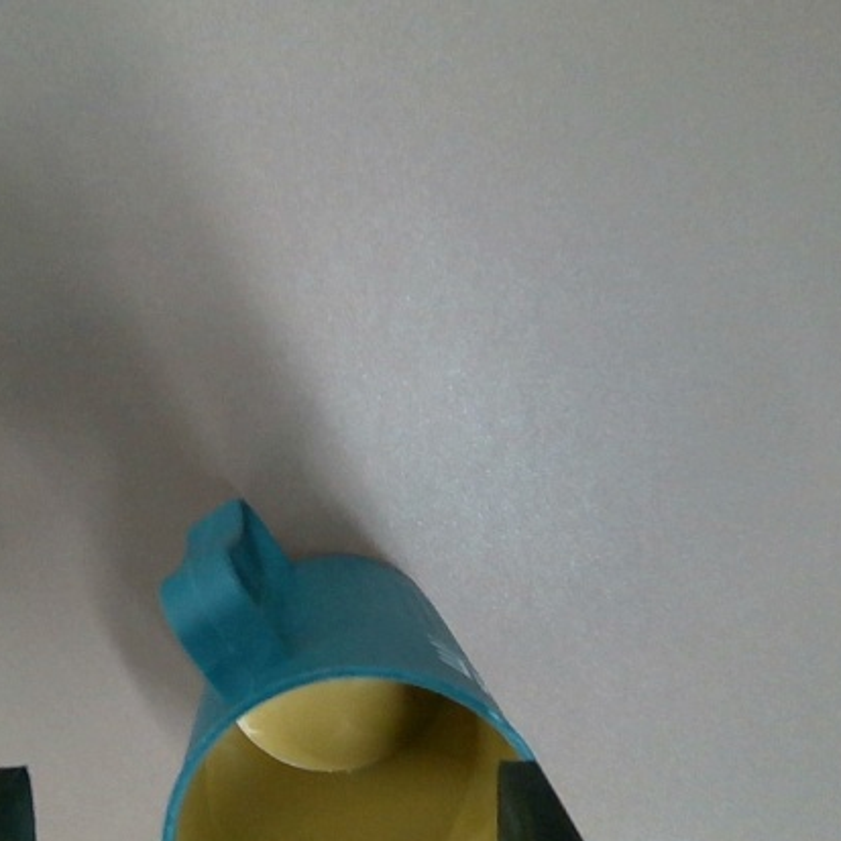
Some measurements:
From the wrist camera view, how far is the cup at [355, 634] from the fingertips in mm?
36 millimeters

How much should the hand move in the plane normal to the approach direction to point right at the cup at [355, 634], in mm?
right by 19 millimeters; up by 27 millimeters

